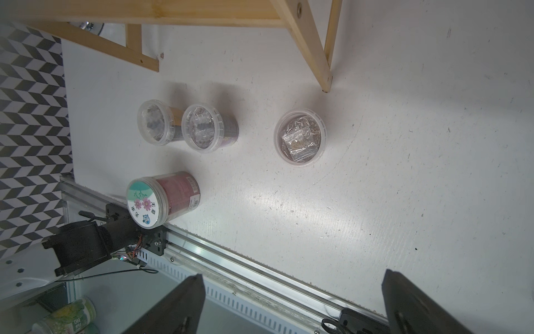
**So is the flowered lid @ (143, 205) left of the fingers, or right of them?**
left

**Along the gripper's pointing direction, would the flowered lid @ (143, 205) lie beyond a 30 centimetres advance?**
no

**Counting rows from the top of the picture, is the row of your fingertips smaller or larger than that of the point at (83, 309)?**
smaller

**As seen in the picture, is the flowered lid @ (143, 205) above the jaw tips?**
yes

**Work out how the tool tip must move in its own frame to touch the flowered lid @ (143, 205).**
left 23.2 centimetres; down 9.2 centimetres; forward 19.0 centimetres

